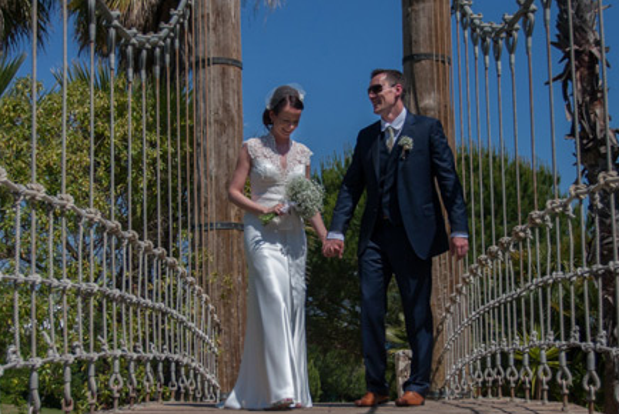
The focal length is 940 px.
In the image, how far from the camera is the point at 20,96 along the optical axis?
10.8 m

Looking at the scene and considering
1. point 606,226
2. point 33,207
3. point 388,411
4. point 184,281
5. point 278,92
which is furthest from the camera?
point 606,226

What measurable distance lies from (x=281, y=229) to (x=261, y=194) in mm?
227

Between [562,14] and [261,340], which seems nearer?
[261,340]

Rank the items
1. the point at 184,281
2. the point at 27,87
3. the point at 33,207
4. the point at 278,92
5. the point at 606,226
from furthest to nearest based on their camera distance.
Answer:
1. the point at 27,87
2. the point at 606,226
3. the point at 184,281
4. the point at 278,92
5. the point at 33,207

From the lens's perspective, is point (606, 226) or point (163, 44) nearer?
point (163, 44)

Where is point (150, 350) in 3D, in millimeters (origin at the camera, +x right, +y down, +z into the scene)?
(-800, 721, 4706)

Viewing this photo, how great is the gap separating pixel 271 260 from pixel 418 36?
2.21 m

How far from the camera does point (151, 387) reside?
4526mm

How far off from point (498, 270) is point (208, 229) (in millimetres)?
2081

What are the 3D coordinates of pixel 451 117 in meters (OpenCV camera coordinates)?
(0.92, -0.58, 6.17)

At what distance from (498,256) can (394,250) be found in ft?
1.70

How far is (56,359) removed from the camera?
311 centimetres

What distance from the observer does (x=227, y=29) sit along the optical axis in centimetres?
644

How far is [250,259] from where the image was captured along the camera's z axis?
488cm

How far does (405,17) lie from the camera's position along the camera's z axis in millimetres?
6386

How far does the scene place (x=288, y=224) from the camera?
4889 millimetres

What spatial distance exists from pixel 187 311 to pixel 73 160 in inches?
203

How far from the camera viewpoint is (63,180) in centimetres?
336

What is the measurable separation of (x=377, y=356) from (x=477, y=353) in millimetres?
746

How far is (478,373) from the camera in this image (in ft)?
17.5

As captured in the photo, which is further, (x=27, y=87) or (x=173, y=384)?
(x=27, y=87)

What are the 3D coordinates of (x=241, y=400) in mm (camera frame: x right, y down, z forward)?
(-340, 969, 4693)
